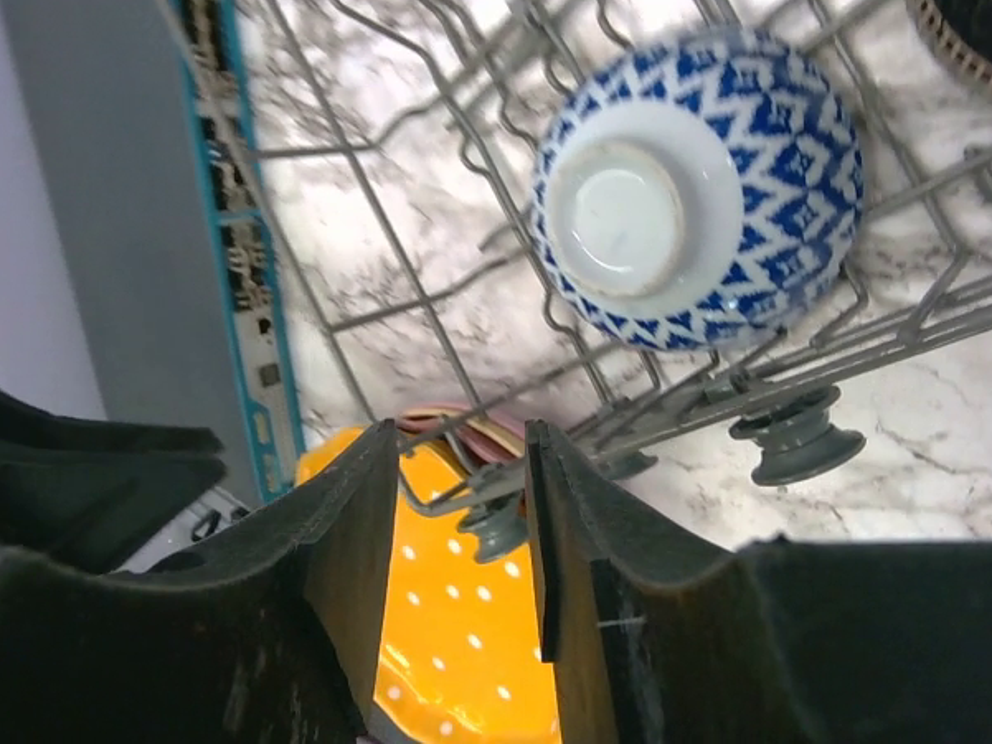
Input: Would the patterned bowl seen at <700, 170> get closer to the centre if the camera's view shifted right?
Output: Yes
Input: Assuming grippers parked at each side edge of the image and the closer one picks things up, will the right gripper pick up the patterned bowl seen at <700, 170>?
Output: Yes
